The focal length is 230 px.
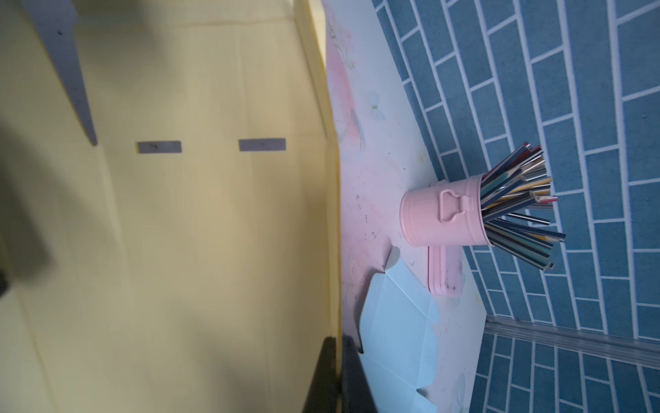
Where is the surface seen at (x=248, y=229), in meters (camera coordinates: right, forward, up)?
(-0.042, 0.111, -0.006)

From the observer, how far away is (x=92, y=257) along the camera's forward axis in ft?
0.36

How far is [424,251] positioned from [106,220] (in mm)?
418

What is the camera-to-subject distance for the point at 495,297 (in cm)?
63.0

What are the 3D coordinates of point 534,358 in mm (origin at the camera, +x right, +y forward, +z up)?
(491, 574, -328)

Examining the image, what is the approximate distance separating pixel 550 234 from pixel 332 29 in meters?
0.38

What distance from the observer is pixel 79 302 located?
4.35 inches

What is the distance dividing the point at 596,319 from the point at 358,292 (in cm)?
60.1

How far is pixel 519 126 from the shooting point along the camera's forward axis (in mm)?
399

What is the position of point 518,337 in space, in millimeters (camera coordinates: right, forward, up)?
(487, 620, -301)

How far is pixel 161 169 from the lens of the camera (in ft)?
0.35

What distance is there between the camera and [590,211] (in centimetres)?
40.9

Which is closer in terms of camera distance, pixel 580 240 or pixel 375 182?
pixel 375 182

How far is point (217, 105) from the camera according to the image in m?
0.10

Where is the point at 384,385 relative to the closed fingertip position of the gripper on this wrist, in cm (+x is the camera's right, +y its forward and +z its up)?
(6.5, 20.8, -15.5)

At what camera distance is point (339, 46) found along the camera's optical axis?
1.060 feet

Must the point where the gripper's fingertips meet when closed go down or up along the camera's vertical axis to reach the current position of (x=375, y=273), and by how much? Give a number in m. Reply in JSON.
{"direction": "down", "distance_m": 0.023}

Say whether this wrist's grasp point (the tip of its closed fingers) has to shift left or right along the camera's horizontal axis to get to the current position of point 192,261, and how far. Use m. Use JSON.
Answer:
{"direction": "left", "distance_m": 0.069}

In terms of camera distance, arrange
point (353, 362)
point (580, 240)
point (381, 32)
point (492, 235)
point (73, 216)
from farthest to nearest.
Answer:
point (580, 240) > point (381, 32) > point (492, 235) > point (73, 216) > point (353, 362)

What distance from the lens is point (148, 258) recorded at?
11.4 cm

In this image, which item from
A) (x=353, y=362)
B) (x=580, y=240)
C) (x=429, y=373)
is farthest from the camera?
(x=580, y=240)

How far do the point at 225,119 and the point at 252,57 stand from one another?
0.087 ft

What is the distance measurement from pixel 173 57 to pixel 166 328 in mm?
118

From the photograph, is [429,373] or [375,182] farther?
[429,373]

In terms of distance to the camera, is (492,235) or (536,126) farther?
(536,126)

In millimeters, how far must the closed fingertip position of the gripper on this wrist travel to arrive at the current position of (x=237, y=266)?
58
